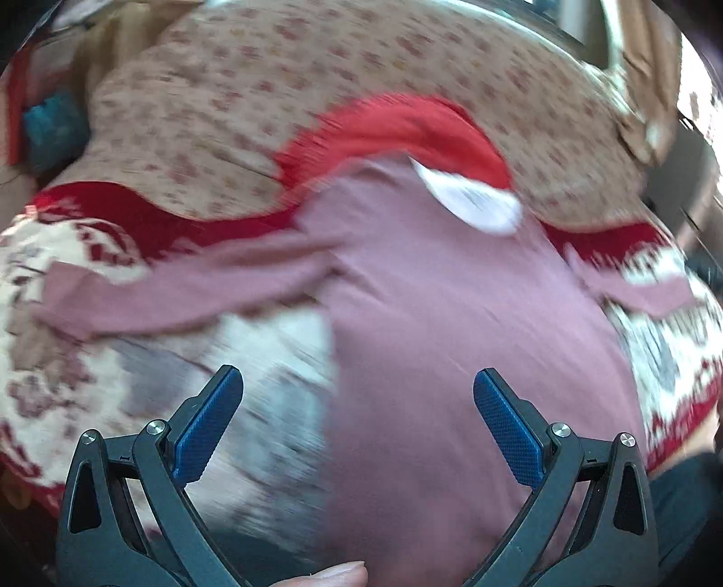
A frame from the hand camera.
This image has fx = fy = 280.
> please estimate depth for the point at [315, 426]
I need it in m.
Approx. 0.171 metres.
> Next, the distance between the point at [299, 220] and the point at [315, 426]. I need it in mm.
Approx. 241 millimetres.
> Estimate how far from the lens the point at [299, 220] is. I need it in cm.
Approx. 32.7 centimetres.
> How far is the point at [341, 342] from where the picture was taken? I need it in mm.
Approx. 206 millimetres.
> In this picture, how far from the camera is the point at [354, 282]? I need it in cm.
Approx. 24.9 centimetres.
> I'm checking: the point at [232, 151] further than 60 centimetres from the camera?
Nope.
